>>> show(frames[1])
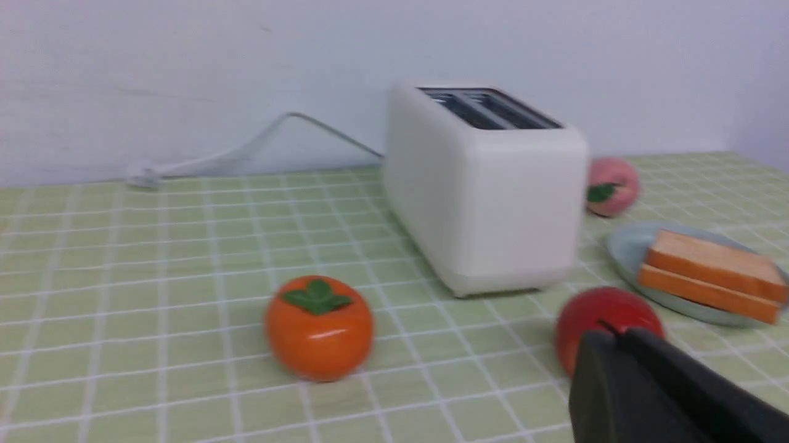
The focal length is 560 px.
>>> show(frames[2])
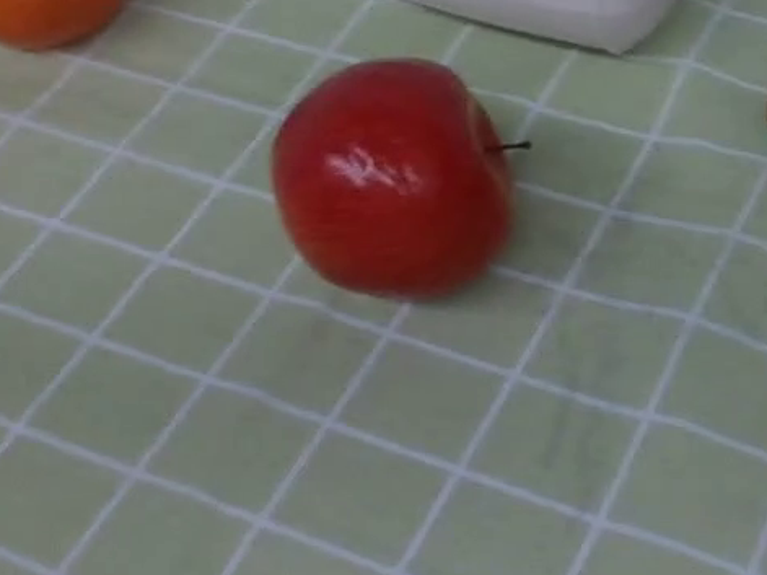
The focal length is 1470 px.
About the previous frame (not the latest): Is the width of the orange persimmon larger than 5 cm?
Yes.
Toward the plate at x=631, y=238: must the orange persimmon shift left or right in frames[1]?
Right.
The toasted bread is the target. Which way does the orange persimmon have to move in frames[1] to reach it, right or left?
Right.
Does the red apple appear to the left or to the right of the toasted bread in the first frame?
Left.
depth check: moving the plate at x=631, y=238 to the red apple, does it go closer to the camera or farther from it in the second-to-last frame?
Closer.
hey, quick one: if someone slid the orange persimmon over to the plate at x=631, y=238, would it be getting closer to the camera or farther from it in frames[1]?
Farther.
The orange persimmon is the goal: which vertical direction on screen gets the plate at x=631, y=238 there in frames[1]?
Down.
